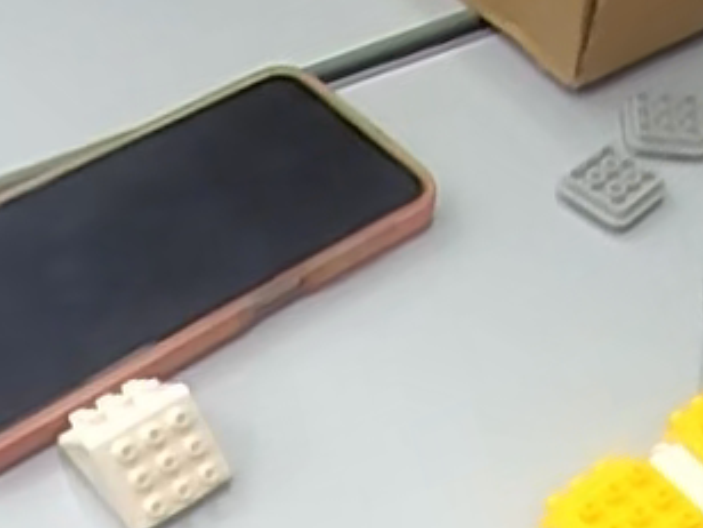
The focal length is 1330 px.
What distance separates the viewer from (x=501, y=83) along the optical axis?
457 mm

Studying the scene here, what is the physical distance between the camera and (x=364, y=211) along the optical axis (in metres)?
0.40

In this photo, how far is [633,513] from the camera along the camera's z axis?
0.995 ft

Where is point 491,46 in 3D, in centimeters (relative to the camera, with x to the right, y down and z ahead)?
(5.0, -7.7, 47.2)

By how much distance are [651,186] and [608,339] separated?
6.4 centimetres

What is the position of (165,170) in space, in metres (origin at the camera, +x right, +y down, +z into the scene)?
(-0.057, -0.029, 0.414)

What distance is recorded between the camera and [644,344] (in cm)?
38.4

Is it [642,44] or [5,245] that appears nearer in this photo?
[5,245]

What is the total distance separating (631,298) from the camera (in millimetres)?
394

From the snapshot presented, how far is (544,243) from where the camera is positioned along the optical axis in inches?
16.15

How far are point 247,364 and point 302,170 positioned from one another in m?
0.07

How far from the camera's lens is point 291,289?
38.5 cm

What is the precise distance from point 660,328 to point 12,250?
0.19 meters

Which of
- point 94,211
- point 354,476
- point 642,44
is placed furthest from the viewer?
point 642,44

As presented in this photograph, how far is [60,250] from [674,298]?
0.589 ft

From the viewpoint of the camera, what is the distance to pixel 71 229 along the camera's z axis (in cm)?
39.2

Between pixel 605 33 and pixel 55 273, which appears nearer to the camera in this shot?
pixel 55 273

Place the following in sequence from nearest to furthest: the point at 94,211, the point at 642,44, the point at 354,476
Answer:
the point at 354,476 → the point at 94,211 → the point at 642,44

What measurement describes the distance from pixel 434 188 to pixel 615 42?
88 millimetres

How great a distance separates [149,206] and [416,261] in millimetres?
82

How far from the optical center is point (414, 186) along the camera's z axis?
410 millimetres

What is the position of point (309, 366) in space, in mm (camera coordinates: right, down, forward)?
(-12, 29, 375)

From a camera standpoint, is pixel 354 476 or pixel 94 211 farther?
pixel 94 211
